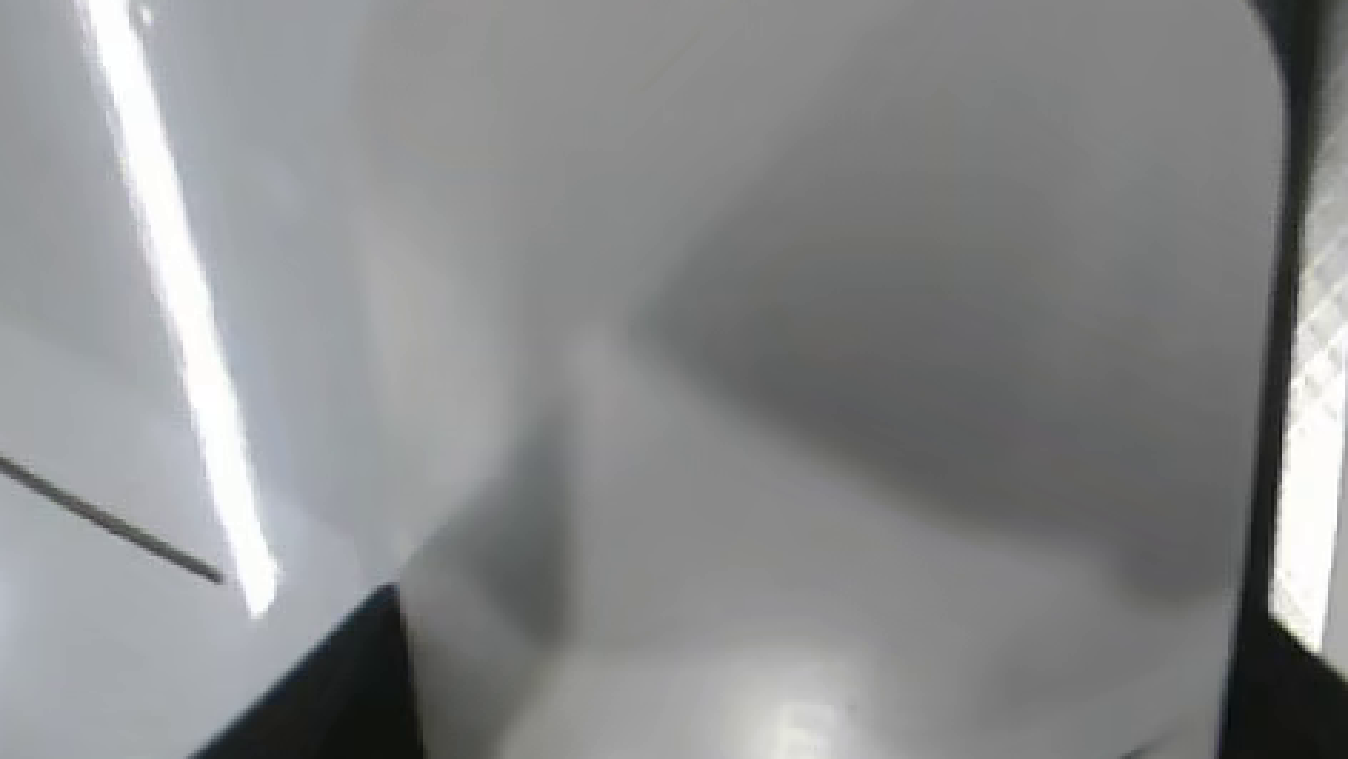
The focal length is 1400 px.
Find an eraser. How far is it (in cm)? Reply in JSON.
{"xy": [829, 520], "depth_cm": 9.7}
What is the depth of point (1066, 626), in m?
0.099
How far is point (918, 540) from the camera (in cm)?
9.7
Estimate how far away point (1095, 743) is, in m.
0.102
